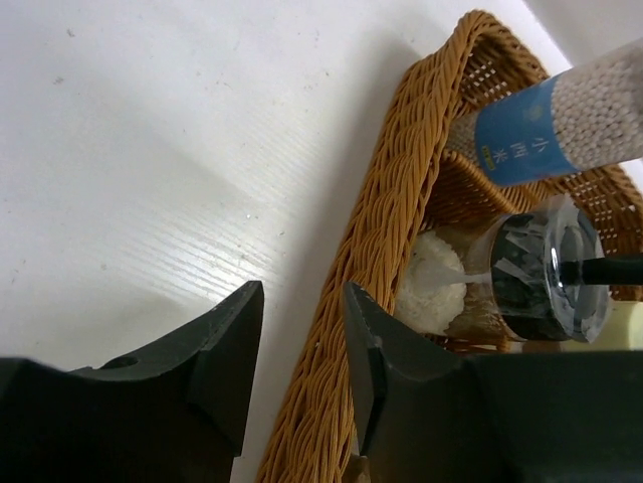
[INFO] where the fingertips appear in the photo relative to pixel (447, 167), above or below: below
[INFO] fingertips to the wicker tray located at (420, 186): 4 in
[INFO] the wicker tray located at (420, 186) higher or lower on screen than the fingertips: higher
